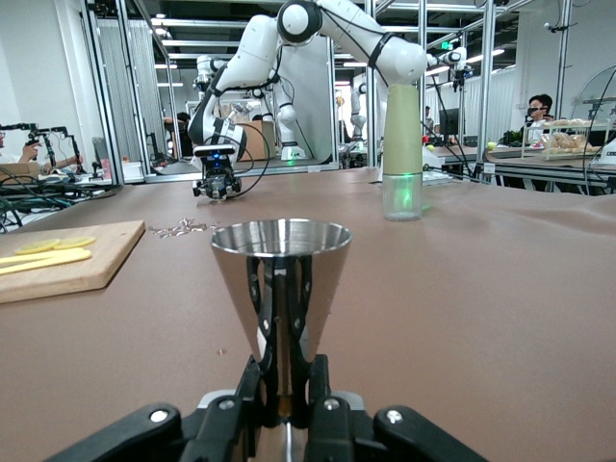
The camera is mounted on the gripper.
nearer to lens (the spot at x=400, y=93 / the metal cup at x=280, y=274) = metal cup at x=280, y=274
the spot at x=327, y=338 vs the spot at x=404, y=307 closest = spot at x=327, y=338
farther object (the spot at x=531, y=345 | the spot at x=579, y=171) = spot at x=579, y=171
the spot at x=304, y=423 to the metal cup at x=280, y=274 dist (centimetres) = 5.8
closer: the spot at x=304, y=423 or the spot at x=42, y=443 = spot at x=304, y=423
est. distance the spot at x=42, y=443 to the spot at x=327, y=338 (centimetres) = 18.3
